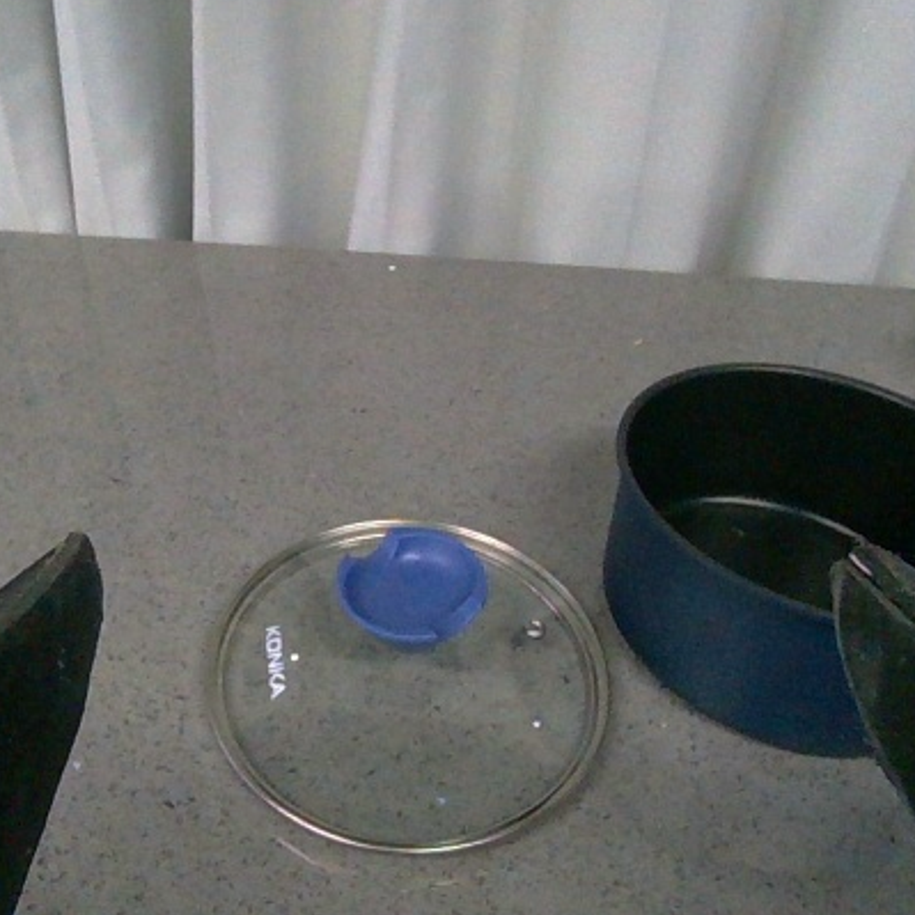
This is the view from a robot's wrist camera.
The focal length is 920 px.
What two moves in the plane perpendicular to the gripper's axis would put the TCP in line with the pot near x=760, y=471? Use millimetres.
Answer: 191 mm to the right, 206 mm down
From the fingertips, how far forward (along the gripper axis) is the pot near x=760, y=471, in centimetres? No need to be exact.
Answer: 31 cm
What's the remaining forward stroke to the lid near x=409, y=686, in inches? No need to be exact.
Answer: 7 in
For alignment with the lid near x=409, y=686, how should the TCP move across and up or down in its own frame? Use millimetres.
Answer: 6 mm to the right, 232 mm down
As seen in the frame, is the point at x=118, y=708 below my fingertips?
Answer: yes
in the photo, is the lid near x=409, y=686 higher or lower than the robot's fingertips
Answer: lower
